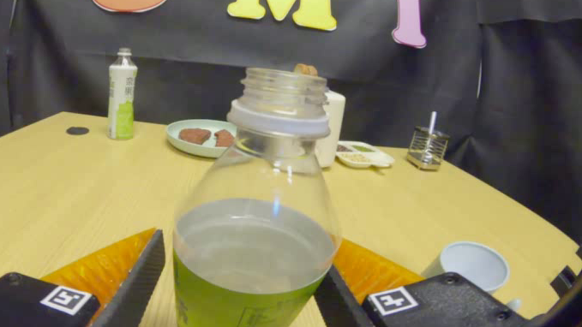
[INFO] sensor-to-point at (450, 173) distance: 26.5 inches
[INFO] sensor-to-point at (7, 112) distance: 19.0 inches
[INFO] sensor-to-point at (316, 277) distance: 4.2 inches
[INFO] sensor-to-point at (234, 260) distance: 3.7 inches
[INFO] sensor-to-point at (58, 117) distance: 21.5 inches
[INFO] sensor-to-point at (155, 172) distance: 15.2 inches
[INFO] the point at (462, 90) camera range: 37.5 inches
